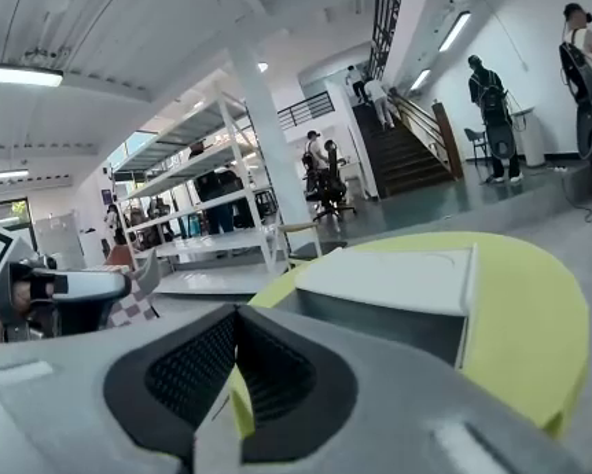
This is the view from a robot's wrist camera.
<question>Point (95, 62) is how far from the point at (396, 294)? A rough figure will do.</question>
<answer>around 288 cm</answer>
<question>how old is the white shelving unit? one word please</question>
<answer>unknown</answer>
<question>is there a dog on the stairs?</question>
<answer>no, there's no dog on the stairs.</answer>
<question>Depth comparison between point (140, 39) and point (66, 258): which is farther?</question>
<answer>point (66, 258)</answer>
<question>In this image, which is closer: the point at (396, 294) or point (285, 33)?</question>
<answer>the point at (396, 294)</answer>
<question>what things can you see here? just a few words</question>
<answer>gripper, yellow round table, white shelves, stairs, people, office chair</answer>
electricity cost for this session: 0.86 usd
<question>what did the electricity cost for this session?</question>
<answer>the electricity cost 0.86 usd for this session.</answer>
